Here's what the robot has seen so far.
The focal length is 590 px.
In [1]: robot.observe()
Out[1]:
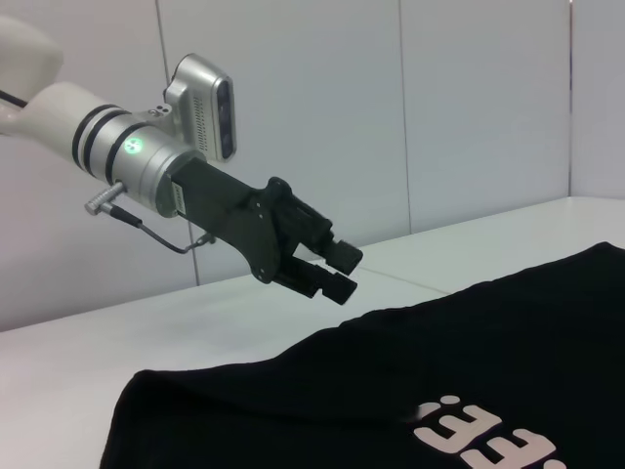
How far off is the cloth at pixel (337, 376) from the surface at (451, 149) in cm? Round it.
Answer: Approx. 65 cm.
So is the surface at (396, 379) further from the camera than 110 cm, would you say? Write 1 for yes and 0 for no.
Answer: 0
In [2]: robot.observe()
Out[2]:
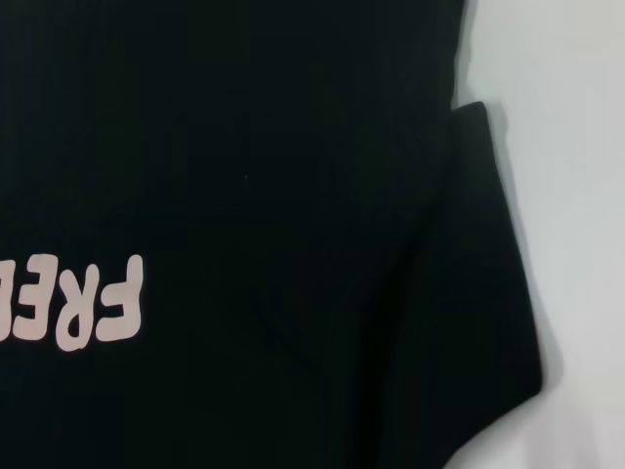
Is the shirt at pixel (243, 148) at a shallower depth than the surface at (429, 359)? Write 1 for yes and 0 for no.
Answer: 0
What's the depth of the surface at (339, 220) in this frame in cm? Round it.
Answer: Approx. 28 cm.
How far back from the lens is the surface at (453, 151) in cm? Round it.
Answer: Approx. 26 cm.
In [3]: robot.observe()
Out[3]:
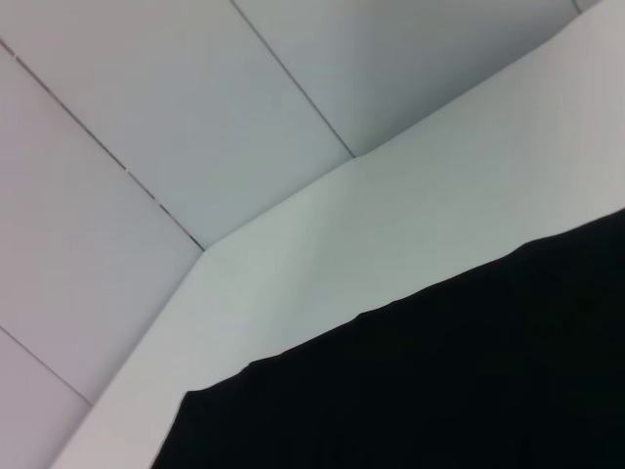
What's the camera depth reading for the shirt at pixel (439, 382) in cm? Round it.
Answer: Approx. 42 cm.
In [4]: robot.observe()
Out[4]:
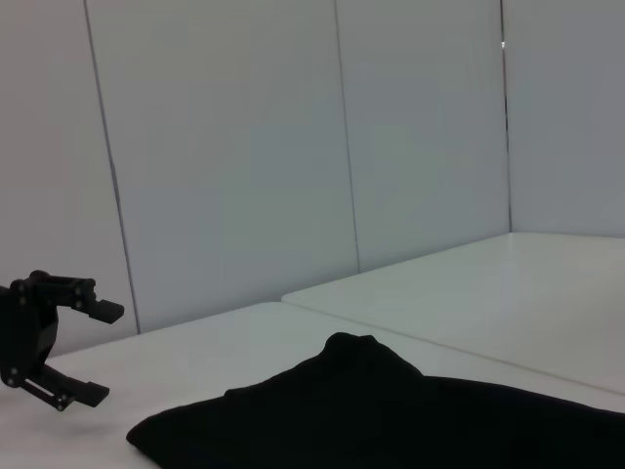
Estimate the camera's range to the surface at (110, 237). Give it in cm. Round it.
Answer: Approx. 77 cm.
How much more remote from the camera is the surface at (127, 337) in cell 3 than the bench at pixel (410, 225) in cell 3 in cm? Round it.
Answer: Approx. 36 cm.
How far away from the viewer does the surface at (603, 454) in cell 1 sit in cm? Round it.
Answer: Approx. 35 cm.
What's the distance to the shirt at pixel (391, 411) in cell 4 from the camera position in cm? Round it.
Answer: Approx. 47 cm.
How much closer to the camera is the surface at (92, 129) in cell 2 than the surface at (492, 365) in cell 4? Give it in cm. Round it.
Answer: 15 cm.
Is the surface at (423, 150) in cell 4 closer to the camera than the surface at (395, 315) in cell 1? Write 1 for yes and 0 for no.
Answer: 0
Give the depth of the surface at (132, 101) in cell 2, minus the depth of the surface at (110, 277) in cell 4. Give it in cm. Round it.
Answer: -39 cm.
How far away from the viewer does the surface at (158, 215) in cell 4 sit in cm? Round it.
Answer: Approx. 80 cm.
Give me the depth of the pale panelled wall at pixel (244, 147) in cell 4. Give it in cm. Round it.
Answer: Approx. 86 cm.
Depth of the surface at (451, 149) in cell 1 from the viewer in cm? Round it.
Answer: Approx. 103 cm.
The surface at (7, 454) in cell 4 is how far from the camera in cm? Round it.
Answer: Approx. 48 cm.
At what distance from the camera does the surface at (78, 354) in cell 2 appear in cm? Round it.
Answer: Approx. 34 cm.
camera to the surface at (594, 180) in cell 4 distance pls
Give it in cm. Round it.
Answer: Approx. 106 cm.
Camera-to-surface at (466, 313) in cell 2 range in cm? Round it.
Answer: Approx. 24 cm.
